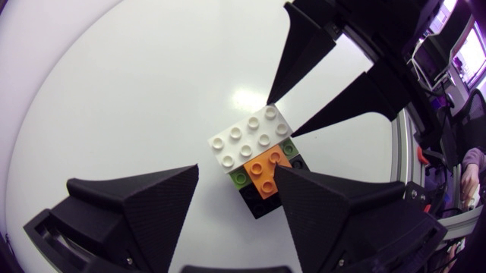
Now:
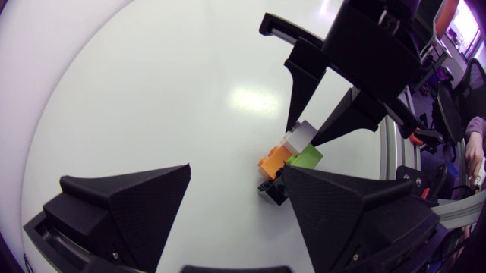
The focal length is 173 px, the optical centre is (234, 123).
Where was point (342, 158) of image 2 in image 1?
[360, 169]
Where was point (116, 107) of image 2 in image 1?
[127, 88]
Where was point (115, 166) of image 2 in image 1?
[120, 155]
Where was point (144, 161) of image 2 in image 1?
[157, 154]
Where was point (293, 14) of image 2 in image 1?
hidden
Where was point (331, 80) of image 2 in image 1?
hidden
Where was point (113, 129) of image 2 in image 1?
[121, 112]
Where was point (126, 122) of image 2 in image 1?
[138, 107]
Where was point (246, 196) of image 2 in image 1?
hidden
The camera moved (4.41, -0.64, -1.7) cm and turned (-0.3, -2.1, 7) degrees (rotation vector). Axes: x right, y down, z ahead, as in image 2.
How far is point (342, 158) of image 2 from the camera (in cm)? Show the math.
Match in image 1: (360, 169)
Lens distortion: too large to triangulate
Estimated depth ≈ 20.6 cm
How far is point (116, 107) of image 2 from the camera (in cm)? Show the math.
Match in image 1: (127, 88)
Lens distortion: too large to triangulate
Estimated depth ≈ 26.1 cm
